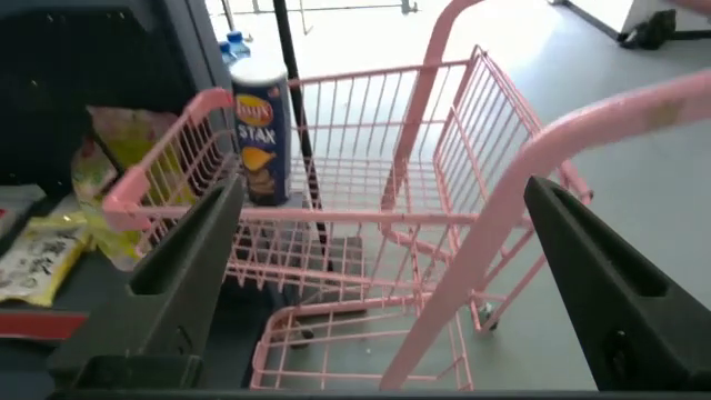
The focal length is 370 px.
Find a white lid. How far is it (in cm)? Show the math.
Position in the image: (258, 71)
Edge pixels: (230, 71), (287, 71)
Apparent size = 287 − 230 = 57 px
True size ≈ 6.7 cm
Distance = focal length × true size / apparent size = 370 × 6.7 / 57 = 43.5 cm
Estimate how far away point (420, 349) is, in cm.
41.7
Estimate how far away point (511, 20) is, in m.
3.11
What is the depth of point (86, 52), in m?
0.56
